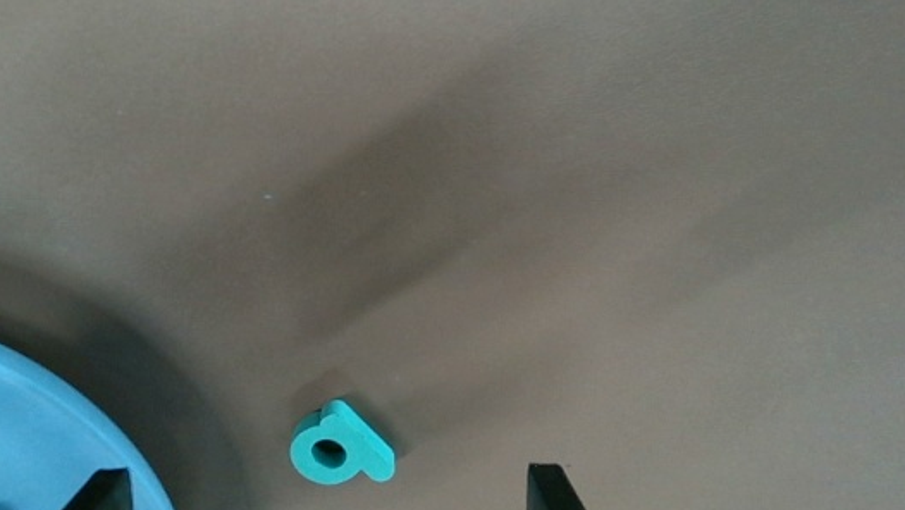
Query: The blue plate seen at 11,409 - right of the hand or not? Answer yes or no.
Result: no
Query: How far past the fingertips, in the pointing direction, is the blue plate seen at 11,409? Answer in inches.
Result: about 1.5 in
